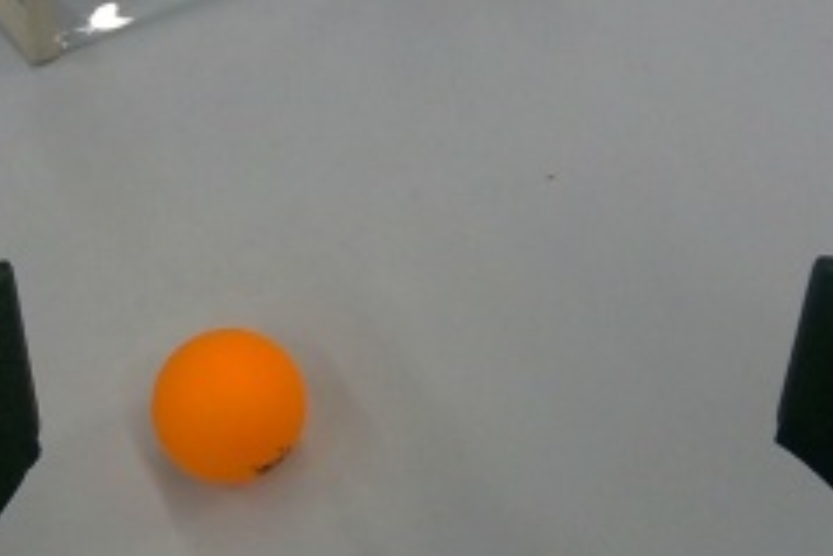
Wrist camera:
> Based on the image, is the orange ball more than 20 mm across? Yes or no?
Yes
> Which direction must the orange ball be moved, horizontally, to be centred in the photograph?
Right
